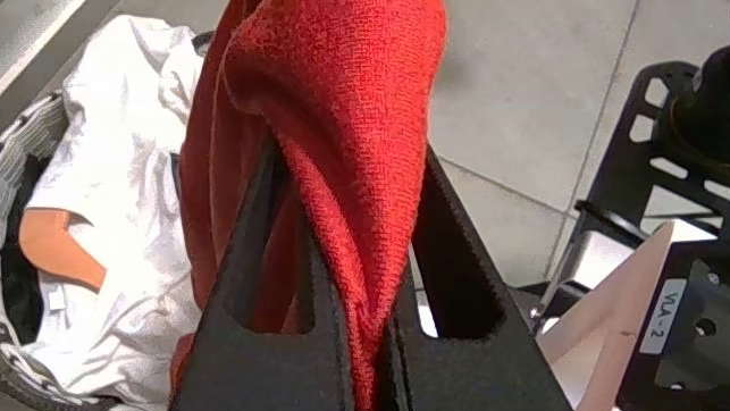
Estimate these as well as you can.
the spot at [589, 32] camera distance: 141.5 centimetres
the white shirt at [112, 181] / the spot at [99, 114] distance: 7.5 centimetres
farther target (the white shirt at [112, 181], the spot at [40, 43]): the spot at [40, 43]
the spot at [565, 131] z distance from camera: 130.2 centimetres
